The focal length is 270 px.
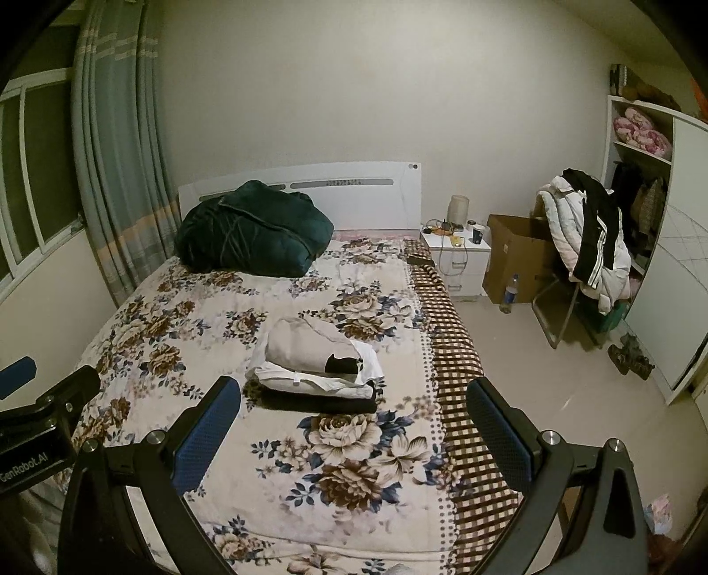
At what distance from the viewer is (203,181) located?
1649mm

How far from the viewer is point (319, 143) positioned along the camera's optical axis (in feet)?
5.153

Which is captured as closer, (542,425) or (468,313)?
(542,425)

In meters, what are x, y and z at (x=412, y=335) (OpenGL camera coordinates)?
(0.214, -0.125, -0.959)

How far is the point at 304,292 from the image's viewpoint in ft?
3.970

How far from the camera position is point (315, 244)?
4.757 ft

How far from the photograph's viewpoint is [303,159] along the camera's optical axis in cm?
162.9

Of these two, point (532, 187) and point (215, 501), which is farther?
point (532, 187)

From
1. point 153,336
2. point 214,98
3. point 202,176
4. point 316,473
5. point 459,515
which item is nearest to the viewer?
point 459,515

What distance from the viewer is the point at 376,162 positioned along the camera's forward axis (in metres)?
1.607

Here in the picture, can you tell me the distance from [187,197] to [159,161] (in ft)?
1.288

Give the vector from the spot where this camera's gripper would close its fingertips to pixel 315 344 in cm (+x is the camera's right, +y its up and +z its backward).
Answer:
(-9.8, -7.9, -57.2)

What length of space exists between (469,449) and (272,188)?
1.666 meters

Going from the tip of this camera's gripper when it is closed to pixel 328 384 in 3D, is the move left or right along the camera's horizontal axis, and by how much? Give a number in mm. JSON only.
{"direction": "left", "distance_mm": 60}

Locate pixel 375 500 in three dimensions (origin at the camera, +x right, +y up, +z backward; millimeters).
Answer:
(54, -462, -506)

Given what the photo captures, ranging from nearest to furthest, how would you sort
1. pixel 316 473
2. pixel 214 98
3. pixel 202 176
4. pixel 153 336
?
pixel 316 473, pixel 153 336, pixel 214 98, pixel 202 176

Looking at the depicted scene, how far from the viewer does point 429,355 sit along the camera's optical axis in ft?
2.848

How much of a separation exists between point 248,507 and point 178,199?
210.8 cm

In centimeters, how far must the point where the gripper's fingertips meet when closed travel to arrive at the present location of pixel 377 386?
68.9

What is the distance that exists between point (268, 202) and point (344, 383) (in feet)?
3.945

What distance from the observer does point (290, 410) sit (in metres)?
0.714

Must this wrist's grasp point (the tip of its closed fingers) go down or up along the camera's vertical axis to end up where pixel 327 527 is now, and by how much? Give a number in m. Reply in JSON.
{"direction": "down", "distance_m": 0.472}

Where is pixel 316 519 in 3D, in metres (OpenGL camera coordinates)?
(-0.082, -0.497, -0.467)

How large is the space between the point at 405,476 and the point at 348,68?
81.30 inches

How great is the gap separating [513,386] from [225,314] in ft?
5.057

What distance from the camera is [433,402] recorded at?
71.5 cm

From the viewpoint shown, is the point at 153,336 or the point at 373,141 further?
the point at 373,141
